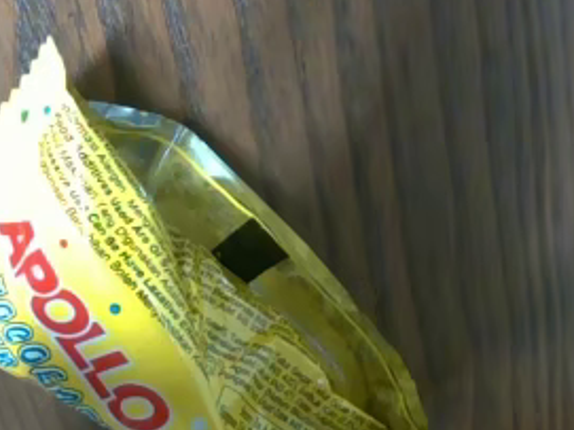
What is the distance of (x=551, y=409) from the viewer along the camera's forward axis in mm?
184

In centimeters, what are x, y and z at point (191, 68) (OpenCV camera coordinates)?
(-1.8, -2.7, 12.6)

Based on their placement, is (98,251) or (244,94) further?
(244,94)

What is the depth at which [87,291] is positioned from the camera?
3.65 inches

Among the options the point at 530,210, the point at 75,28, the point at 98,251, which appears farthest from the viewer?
the point at 530,210

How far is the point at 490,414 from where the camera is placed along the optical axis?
0.576 feet

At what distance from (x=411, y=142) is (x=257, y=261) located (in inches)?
1.66

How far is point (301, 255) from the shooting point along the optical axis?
0.134 meters

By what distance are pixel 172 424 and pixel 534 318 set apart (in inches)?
4.19

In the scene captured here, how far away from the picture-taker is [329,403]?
0.413ft

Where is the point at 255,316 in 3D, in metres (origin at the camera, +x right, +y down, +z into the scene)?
(-0.006, 0.019, 0.125)

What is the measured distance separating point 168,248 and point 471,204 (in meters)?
0.083

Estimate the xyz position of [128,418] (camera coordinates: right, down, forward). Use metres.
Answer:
(-0.023, 0.030, 0.098)

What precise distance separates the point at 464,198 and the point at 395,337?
3.4 centimetres

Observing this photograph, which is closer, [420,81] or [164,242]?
[164,242]

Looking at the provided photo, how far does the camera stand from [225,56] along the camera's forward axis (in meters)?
0.128

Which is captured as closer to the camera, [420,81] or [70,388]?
[70,388]

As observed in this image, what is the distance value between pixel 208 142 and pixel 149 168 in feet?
0.045

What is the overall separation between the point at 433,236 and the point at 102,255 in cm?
8.6

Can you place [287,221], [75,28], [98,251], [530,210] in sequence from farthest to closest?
[530,210] → [287,221] → [75,28] → [98,251]

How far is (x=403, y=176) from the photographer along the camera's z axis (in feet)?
0.490

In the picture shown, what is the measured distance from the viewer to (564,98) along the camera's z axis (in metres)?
0.161

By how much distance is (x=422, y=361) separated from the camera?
0.163 metres
